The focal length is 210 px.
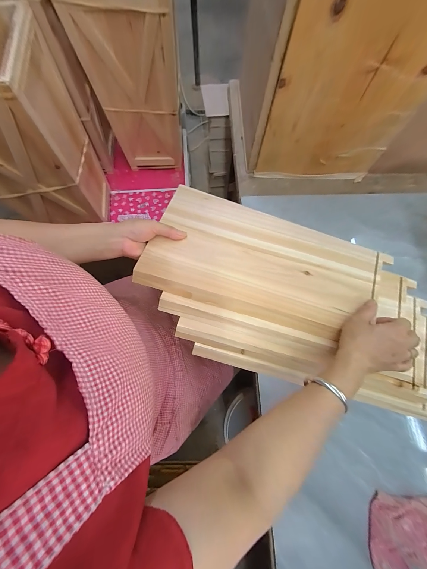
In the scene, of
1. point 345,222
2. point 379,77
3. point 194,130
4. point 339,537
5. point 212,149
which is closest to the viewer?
point 339,537

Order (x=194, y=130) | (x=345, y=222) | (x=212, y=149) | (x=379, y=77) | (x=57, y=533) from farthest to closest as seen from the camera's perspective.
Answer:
1. (x=194, y=130)
2. (x=212, y=149)
3. (x=345, y=222)
4. (x=379, y=77)
5. (x=57, y=533)

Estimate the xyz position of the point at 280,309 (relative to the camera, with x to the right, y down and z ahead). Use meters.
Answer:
(0.118, 0.049, 0.374)

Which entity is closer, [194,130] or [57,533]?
[57,533]

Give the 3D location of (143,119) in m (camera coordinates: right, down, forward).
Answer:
(-0.229, -0.521, 0.730)

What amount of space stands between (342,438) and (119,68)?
100.3 centimetres

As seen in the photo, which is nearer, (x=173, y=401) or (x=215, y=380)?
(x=173, y=401)

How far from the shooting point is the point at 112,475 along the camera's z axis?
131mm

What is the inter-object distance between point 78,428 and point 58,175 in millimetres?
630

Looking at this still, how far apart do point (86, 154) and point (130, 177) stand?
0.22 metres

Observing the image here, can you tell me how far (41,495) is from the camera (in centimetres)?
10.0

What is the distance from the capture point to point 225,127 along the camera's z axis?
0.90m

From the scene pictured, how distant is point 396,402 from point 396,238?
36.5 cm

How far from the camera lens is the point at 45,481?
10.4 cm

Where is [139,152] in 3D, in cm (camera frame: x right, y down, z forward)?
(-28.0, -48.4, 83.7)

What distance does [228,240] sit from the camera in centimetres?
42.9

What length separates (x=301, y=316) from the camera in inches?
14.51

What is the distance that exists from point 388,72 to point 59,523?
671 millimetres

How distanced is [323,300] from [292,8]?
1.390 ft

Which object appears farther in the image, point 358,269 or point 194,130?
point 194,130

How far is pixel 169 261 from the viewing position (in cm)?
40.3

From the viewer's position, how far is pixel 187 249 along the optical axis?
1.365ft

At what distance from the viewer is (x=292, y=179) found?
58.4cm
